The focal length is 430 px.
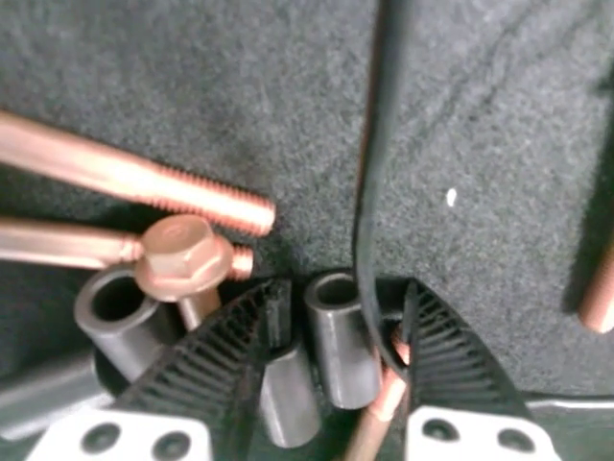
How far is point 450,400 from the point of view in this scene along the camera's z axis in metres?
0.084

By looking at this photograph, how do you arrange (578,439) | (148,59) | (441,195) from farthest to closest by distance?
(578,439) → (441,195) → (148,59)

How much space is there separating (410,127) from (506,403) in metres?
0.061

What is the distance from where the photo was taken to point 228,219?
0.102 m

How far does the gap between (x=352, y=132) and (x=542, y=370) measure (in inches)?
4.21

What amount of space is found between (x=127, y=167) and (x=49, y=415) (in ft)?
0.246

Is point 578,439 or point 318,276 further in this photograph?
point 578,439

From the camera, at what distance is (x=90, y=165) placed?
0.093m

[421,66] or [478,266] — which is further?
[478,266]

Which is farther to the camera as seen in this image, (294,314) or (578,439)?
(578,439)

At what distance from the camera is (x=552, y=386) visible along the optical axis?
0.150m

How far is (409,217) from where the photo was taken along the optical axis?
112 mm

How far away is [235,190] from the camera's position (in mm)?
103

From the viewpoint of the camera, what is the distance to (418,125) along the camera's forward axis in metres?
0.100

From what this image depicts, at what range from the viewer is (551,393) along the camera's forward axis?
152mm

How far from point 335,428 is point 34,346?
0.100m

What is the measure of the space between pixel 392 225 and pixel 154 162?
6.0cm

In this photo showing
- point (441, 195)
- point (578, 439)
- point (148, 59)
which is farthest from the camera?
point (578, 439)

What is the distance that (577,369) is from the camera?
146 mm

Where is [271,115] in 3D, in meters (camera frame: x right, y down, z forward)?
(-0.010, -0.026, 0.096)

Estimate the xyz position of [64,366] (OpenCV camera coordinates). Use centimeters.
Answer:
(-6.8, 3.7, 11.7)

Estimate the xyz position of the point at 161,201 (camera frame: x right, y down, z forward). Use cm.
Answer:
(-3.5, -0.7, 9.9)

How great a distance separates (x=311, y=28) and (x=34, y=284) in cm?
9.6
